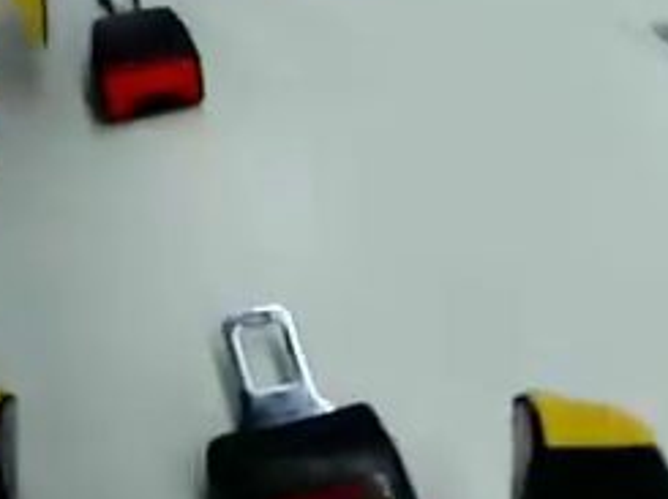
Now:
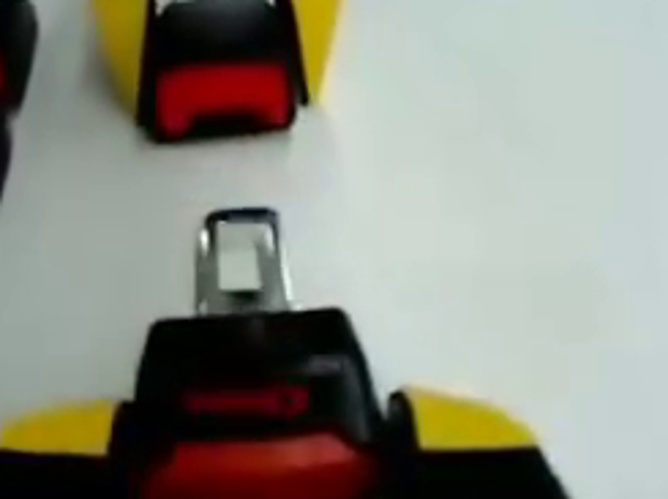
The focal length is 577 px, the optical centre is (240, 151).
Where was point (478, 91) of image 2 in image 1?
[327, 43]
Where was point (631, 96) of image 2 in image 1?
[451, 32]
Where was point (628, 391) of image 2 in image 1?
[455, 215]
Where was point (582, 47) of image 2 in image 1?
[411, 2]
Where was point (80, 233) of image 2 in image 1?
[57, 171]
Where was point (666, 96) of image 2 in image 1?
[483, 29]
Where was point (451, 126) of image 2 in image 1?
[308, 69]
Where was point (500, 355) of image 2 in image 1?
[357, 201]
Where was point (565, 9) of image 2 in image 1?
out of view
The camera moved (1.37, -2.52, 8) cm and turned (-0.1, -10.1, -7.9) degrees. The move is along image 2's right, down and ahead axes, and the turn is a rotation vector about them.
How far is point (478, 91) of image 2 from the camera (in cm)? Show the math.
Same point in image 1: (327, 43)
Lens distortion: too large to triangulate
Depth: about 22.3 cm
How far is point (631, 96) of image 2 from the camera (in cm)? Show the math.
Same point in image 1: (451, 32)
Lens distortion: too large to triangulate
Depth: about 21.8 cm
